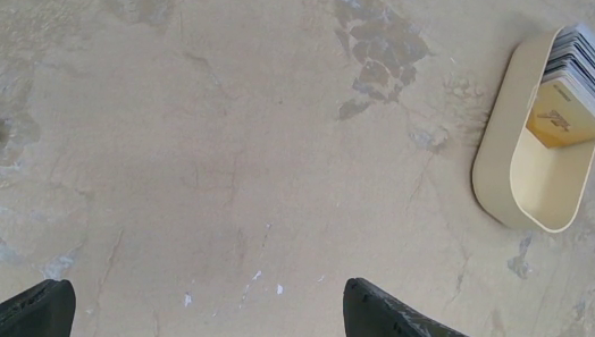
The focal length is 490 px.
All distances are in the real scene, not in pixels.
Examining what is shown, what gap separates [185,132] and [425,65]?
0.23 metres

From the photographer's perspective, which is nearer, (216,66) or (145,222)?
(145,222)

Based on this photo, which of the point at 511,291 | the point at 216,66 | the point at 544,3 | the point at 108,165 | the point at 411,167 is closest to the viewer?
the point at 108,165

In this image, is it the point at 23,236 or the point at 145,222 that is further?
the point at 145,222

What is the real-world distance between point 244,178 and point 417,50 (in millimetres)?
200

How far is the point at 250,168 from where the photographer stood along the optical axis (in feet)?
1.14

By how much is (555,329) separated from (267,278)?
0.35 m

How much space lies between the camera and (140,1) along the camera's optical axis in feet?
1.02

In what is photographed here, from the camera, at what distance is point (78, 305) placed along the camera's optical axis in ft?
0.91

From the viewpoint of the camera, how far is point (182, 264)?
12.34 inches

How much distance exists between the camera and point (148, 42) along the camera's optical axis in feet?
1.03

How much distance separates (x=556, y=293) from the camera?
20.80 inches

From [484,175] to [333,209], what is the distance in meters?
0.16

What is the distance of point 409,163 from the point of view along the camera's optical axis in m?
0.43

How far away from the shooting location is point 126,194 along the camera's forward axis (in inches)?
11.71

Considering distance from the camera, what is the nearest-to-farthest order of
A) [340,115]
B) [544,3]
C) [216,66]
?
[216,66] < [340,115] < [544,3]

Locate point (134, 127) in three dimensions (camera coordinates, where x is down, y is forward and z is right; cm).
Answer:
(-2.6, 30.3, -10.4)

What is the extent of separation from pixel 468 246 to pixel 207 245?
0.26 meters

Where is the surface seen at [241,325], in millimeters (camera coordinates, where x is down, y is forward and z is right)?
(110, 334, -40)

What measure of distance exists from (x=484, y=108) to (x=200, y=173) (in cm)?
29.1

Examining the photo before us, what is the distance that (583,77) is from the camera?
46.2 cm

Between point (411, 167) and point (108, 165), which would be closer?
point (108, 165)

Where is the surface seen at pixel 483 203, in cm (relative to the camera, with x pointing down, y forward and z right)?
(3.3, 46.2, 16.4)
